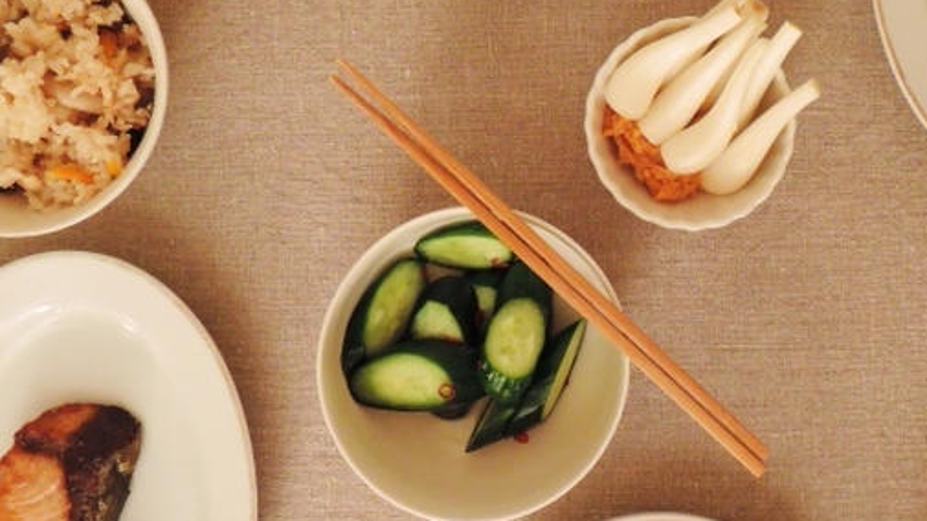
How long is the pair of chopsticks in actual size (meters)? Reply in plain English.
0.224 m.

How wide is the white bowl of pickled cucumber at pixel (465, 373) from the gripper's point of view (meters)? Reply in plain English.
Best guess: 0.125 m.

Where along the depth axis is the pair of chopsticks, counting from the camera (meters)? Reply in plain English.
The depth is 0.651 m.

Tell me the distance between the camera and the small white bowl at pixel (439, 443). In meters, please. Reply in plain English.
Roughly 0.694 m.

